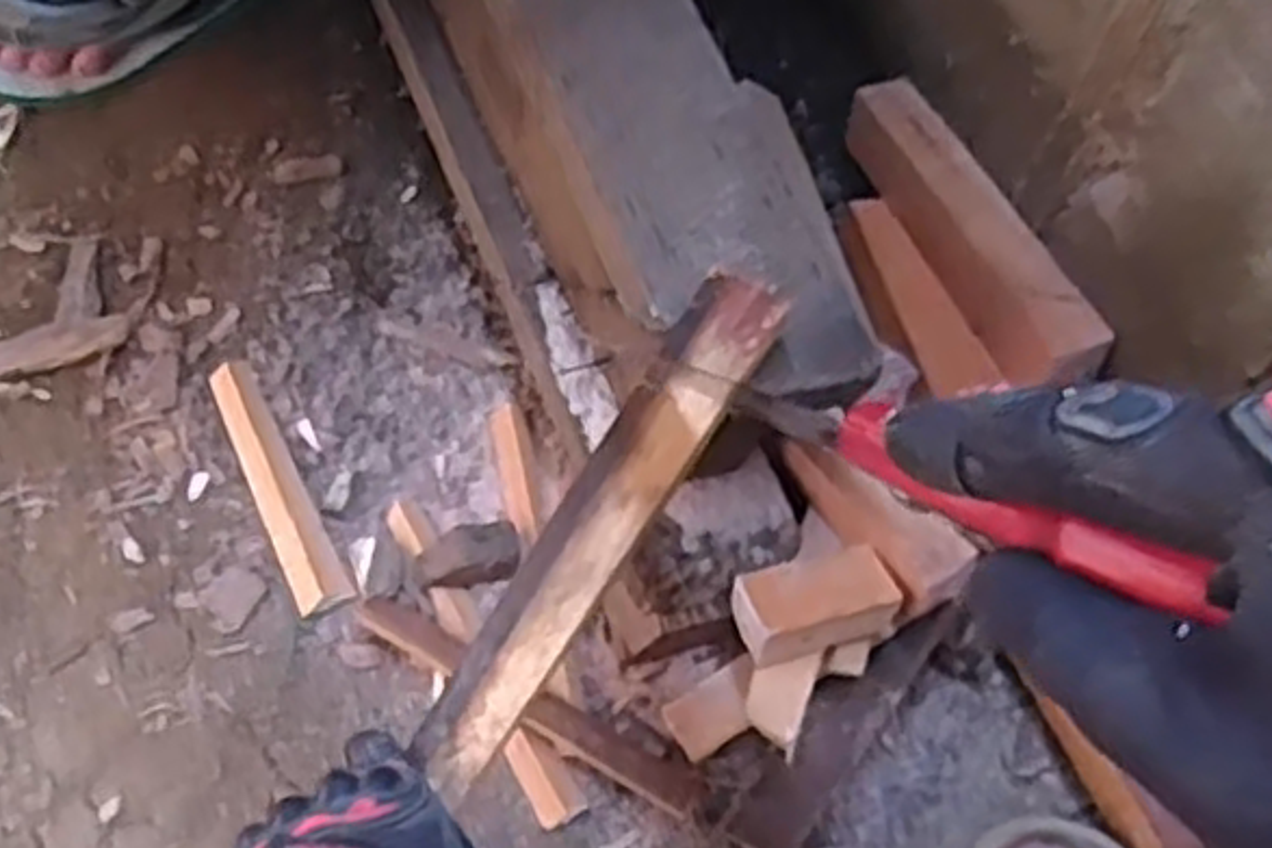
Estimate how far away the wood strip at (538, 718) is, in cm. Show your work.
Edges: (357, 607), (699, 803)
True span ~ 23.2 cm
Apparent span = sqrt((699 - 357)**2 + (803 - 607)**2) = 394 px
Focal length ~ 1340 px
Distance from the camera = focal length * true span / apparent span = 1340 * 23.2 / 394 = 78.9 cm
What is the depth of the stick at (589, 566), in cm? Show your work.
Edges: (760, 283), (427, 781)
True span ~ 27.8 cm
Apparent span = sqrt((760 - 427)**2 + (781 - 283)**2) = 599 px
Distance from the camera = focal length * true span / apparent span = 1340 * 27.8 / 599 = 62.2 cm
